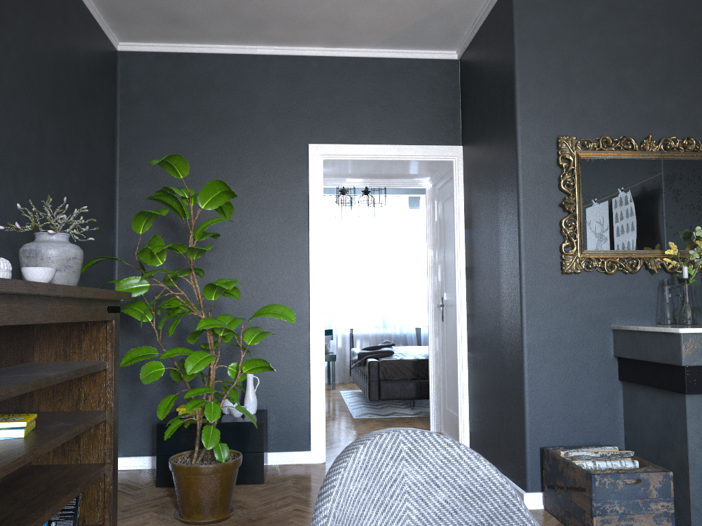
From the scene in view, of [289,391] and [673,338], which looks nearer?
[673,338]

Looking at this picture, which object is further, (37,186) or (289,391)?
(289,391)

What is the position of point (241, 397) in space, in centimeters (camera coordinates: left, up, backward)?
(77, -88, -428)

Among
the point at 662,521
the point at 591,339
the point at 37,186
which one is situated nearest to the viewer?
the point at 662,521

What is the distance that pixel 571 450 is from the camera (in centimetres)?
307

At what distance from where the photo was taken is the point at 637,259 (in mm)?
3372

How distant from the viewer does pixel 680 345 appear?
9.11ft

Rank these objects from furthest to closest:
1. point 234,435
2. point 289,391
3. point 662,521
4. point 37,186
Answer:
point 289,391, point 234,435, point 37,186, point 662,521

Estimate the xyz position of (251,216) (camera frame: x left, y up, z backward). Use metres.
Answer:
(0.71, 0.41, -4.37)

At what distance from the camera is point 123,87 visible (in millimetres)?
4344

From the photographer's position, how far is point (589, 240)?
11.0ft

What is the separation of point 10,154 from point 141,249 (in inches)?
27.4

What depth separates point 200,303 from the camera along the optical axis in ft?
10.6

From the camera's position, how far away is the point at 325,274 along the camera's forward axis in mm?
8937

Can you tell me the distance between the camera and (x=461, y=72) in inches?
178

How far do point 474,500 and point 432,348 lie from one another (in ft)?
13.5

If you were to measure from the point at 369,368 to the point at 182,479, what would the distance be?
3226 mm

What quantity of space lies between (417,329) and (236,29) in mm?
5967

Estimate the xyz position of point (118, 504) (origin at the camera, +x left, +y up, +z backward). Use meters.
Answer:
(1.30, -1.30, -3.40)

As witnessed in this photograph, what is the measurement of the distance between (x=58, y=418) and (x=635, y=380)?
2815 mm

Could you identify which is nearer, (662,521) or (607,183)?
(662,521)

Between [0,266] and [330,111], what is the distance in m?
2.84

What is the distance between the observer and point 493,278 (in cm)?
381
